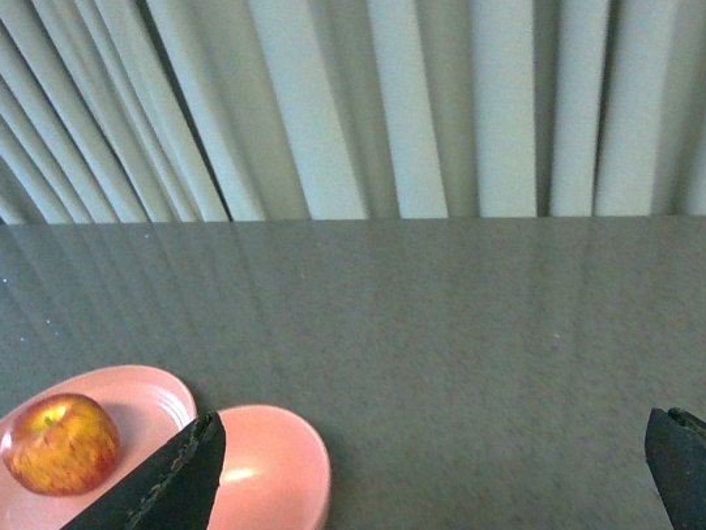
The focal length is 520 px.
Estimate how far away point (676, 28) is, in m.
0.48
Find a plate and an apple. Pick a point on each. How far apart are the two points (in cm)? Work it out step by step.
Plate: pixel (5, 521), depth ≈ 39.0 cm
Apple: pixel (60, 444), depth ≈ 36.8 cm
Difference across the image ≈ 8.5 cm
Depth difference = 39.0 - 36.8 = 2.2 cm
Straight-line distance = sqrt(difference across the image^2 + depth difference^2) = sqrt(8.5^2 + 2.2^2) = 8.8 cm
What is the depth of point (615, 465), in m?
0.36
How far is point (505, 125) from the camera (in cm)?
57.0
